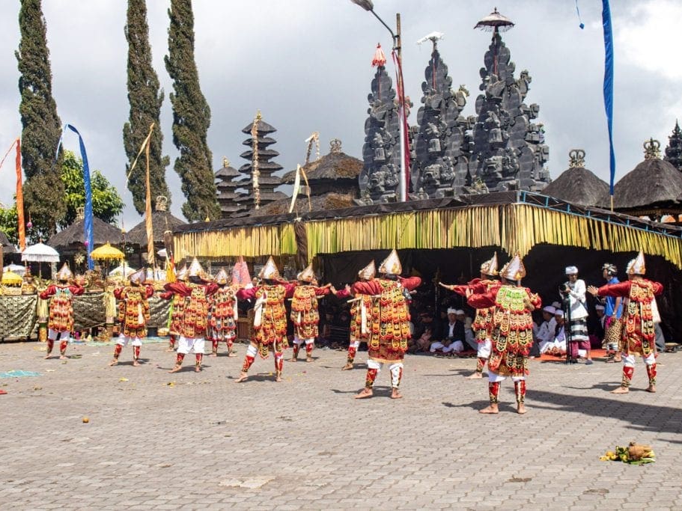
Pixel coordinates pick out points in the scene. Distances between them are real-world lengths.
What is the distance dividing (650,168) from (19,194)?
21.2 meters

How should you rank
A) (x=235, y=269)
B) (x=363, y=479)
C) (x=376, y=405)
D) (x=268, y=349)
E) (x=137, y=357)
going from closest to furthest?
1. (x=363, y=479)
2. (x=376, y=405)
3. (x=268, y=349)
4. (x=137, y=357)
5. (x=235, y=269)

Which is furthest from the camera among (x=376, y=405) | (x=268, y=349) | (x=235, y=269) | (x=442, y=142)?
(x=442, y=142)

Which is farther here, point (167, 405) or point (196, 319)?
point (196, 319)

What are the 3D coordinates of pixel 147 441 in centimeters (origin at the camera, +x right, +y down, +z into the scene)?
(-215, 207, 889)

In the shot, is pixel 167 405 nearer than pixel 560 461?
No

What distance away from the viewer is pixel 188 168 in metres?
45.5

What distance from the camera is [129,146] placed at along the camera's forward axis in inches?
1760

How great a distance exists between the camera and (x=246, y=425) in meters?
9.71

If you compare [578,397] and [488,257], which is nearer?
[578,397]

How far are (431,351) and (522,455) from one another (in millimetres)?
10743

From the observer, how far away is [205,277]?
16.0 meters

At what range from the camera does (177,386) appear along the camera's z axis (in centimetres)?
1356

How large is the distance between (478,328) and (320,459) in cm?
693

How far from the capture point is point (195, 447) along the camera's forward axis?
27.9 feet

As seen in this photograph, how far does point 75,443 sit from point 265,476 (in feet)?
9.45

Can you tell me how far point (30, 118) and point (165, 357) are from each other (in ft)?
85.6

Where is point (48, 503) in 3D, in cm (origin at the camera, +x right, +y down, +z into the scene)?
(-233, 198, 634)

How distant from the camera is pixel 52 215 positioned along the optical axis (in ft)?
135

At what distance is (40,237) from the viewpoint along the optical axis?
4278 cm

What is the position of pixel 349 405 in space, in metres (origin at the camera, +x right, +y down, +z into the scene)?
(0.11, 2.08, 11.06)

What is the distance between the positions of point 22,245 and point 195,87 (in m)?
21.9

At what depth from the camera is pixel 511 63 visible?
1415 inches
